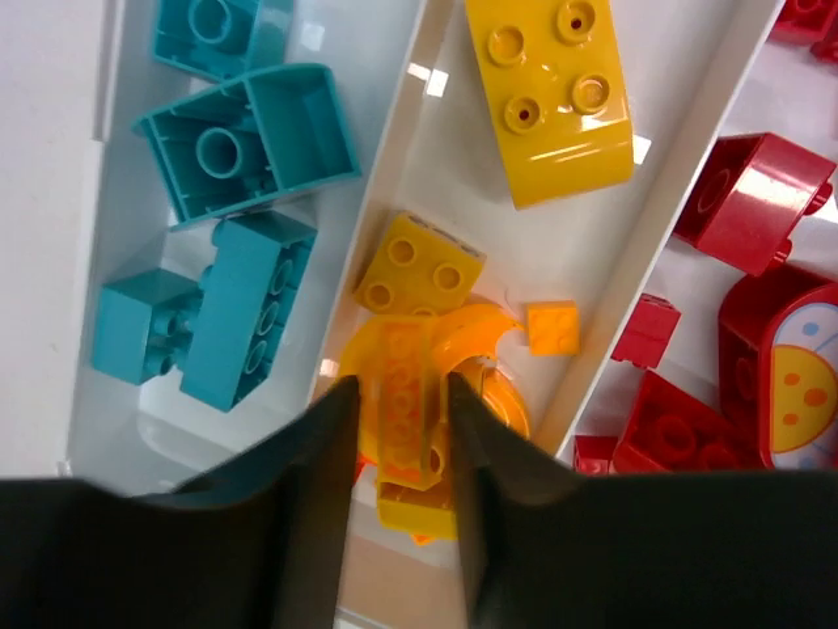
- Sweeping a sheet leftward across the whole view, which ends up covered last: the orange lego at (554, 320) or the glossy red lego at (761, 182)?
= the orange lego
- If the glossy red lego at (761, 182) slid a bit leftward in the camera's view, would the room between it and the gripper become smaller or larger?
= smaller
